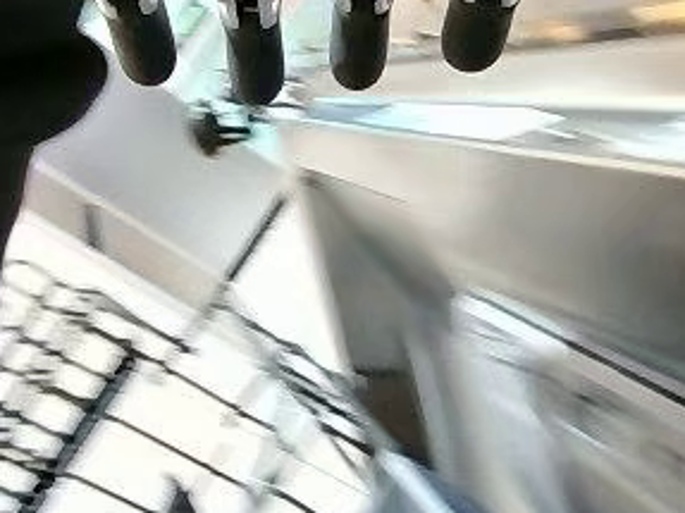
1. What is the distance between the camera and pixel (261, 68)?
Somewhere near 17.5 cm.
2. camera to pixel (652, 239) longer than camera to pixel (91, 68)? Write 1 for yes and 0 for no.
1
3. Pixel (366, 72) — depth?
It's roughly 17.8 cm from the lens.
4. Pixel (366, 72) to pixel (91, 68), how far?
12.3 cm
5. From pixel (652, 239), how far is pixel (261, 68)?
Looks like 12.9 cm.
